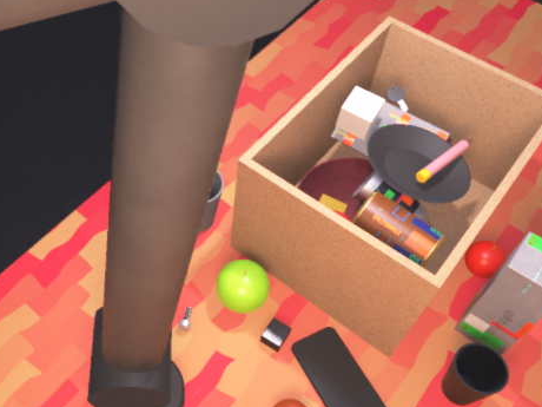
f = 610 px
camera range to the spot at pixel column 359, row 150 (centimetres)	102.1
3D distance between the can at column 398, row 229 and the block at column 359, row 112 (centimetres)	22.3
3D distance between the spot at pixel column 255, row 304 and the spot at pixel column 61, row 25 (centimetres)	188.0
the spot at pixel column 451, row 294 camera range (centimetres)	98.8
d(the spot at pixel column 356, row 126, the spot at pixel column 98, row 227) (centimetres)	45.0
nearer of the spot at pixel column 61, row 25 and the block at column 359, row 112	block at column 359, row 112
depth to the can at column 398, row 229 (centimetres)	81.7
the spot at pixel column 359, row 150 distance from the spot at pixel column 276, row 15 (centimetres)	76.6
